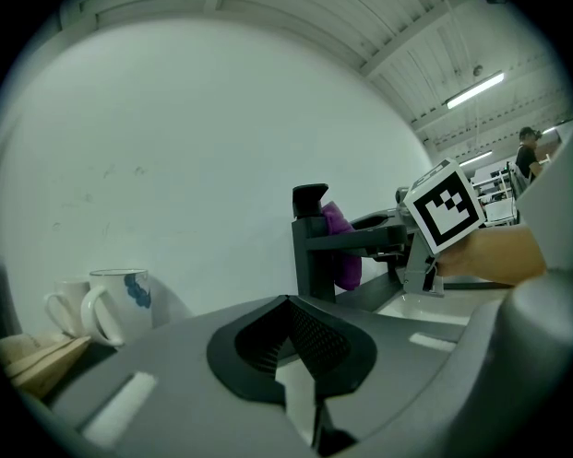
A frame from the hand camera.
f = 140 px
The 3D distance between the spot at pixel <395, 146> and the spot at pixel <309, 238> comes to 82.8 centimeters.
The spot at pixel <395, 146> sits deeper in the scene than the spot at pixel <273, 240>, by 33.8 centimeters.
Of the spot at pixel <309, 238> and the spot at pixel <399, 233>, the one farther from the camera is the spot at pixel <309, 238>.
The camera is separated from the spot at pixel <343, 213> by 31.8 centimeters.
